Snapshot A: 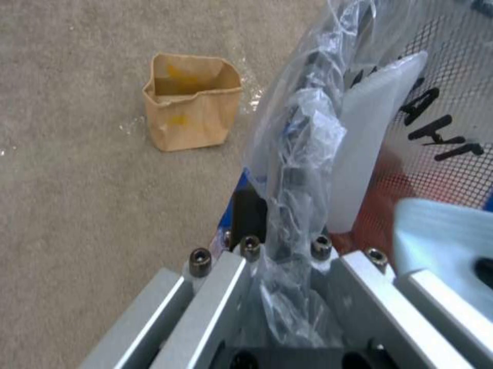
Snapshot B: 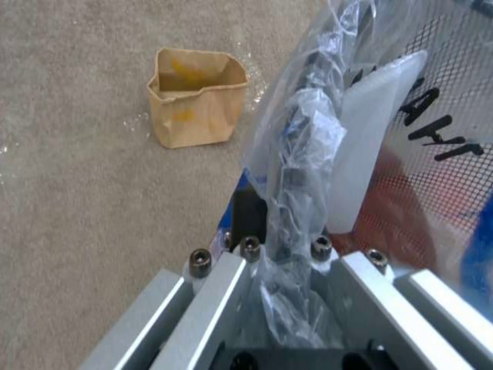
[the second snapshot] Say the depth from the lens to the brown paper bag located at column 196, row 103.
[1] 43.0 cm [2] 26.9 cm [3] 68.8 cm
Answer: [1] 43.0 cm
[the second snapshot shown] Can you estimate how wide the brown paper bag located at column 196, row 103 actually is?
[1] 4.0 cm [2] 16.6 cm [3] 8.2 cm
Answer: [2] 16.6 cm
